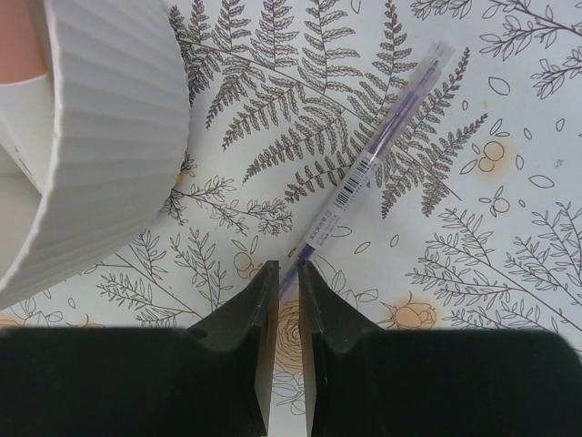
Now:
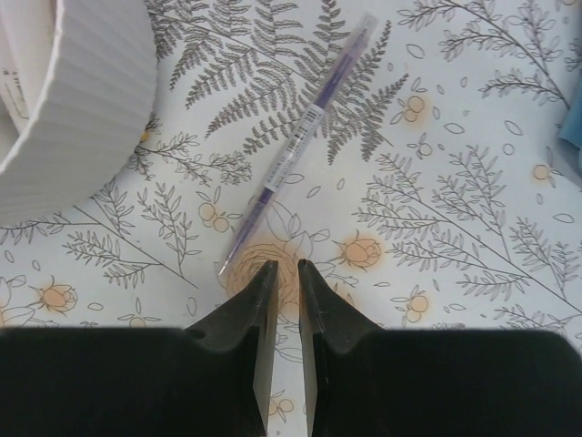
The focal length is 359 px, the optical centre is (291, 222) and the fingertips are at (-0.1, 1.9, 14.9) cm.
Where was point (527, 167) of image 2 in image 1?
out of view
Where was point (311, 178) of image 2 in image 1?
[360, 233]
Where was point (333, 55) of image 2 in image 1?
[395, 90]
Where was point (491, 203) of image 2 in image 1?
[579, 272]
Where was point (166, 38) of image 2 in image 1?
[203, 70]
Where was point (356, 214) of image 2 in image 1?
[410, 275]
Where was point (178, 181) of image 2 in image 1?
[213, 228]
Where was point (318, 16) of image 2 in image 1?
[379, 44]
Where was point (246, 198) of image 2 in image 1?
[286, 249]
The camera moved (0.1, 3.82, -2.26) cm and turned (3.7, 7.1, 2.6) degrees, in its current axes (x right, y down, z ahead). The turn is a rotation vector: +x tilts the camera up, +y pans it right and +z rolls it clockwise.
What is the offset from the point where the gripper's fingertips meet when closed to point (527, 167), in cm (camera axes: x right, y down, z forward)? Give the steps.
In image 1: out of view, so can't triangulate
Estimated depth ~ 19.2 cm
Right of the camera ~ 12.8 cm
Down from the camera ~ -3.0 cm
From the fingertips = (right, down, depth) - fingertips = (12.8, -3.0, 19.2) - (-0.1, 1.9, 14.9) = (12.9, -4.9, 4.3) cm
Between the fingers? no
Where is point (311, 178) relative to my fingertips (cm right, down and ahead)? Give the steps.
In image 1: (360, 233)
Lens distortion: small
With the camera's turn undone = (360, 233) rotated by (-3.7, -7.1, -2.6) degrees = (316, 254)
Shift in y = 254 - 178 = 76 px
Pixels from centre = 254 - 222 = 32 px
Depth = (focal length * move down - pixels from centre * move ahead) / shift = (359 * 3.82 - 32 * (-2.26)) / 76 = (1371.38 - (-72.32)) / 76 = 1443.7 / 76 = 19.0 cm
Right of the camera = (x - centre x) * depth / focal length = (311 - 291) * 19.0 / 359 = 1.1 cm
Down from the camera = (y - centre y) * depth / focal length = (178 - 222) * 19.0 / 359 = -2.3 cm
From the fingertips = (right, down, depth) - fingertips = (1.1, -2.3, 19.0) - (-0.1, 1.9, 14.9) = (1.2, -4.2, 4.1) cm
Between the fingers? no
